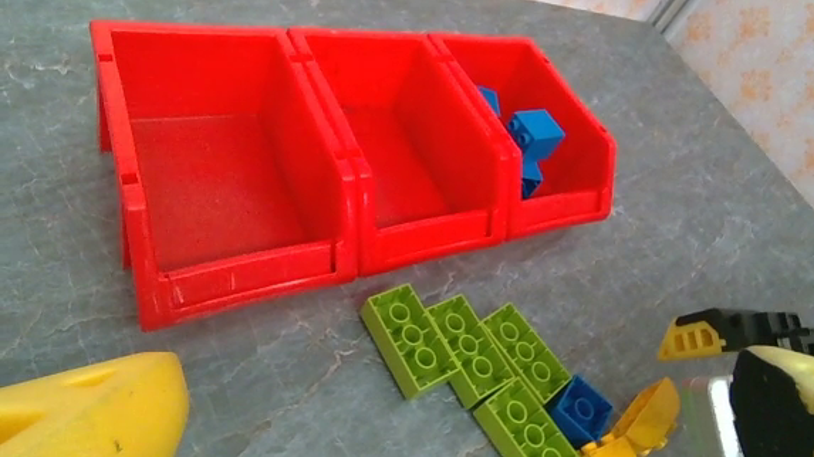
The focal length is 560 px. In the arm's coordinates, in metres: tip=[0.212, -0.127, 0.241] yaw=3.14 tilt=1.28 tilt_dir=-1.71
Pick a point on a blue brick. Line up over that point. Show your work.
Blue brick: pixel (534, 176)
Spot straight below the gripper: below the picture
Error right in the picture: about 0.160 m
Error up in the picture: about 0.291 m
Picture right, in the arm's axes = (cos(yaw), sin(yaw)) = (cos(3.14), sin(3.14)) = (-1.000, 0.002)
Picture up, in the arm's axes = (-sin(yaw), cos(yaw)) = (-0.002, -1.000)
Move = error right * picture right + error up * picture up = 0.160 * (-1.000, 0.002) + 0.291 * (-0.002, -1.000) = (-0.161, -0.291) m
New position = tip + move = (0.212, -0.127) + (-0.161, -0.291) = (0.051, -0.418) m
Distance to move = sqrt((-0.161)^2 + (-0.291)^2) = 0.333 m
Lined up already (within 0.02 m)? 0.333 >= 0.02, so no
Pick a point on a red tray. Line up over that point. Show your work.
Red tray: pixel (235, 178)
Spot straight below the gripper: below the picture
Error right in the picture: about -0.065 m
Error up in the picture: about 0.231 m
Picture right, in the arm's axes = (cos(yaw), sin(yaw)) = (cos(3.14), sin(3.14)) = (-1.000, 0.002)
Picture up, in the arm's axes = (-sin(yaw), cos(yaw)) = (-0.002, -1.000)
Move = error right * picture right + error up * picture up = -0.065 * (-1.000, 0.002) + 0.231 * (-0.002, -1.000) = (0.065, -0.231) m
New position = tip + move = (0.212, -0.127) + (0.065, -0.231) = (0.277, -0.358) m
Distance to move = sqrt(0.065^2 + (-0.231)^2) = 0.240 m
Lined up already (within 0.02 m)? 0.240 >= 0.02, so no
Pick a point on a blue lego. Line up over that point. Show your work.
Blue lego: pixel (583, 410)
Spot straight below the gripper: below the picture
Error right in the picture: about 0.186 m
Error up in the picture: about 0.106 m
Picture right, in the arm's axes = (cos(yaw), sin(yaw)) = (cos(3.14), sin(3.14)) = (-1.000, 0.002)
Picture up, in the arm's axes = (-sin(yaw), cos(yaw)) = (-0.002, -1.000)
Move = error right * picture right + error up * picture up = 0.186 * (-1.000, 0.002) + 0.106 * (-0.002, -1.000) = (-0.186, -0.106) m
New position = tip + move = (0.212, -0.127) + (-0.186, -0.106) = (0.026, -0.233) m
Distance to move = sqrt((-0.186)^2 + (-0.106)^2) = 0.214 m
Lined up already (within 0.02 m)? 0.214 >= 0.02, so no
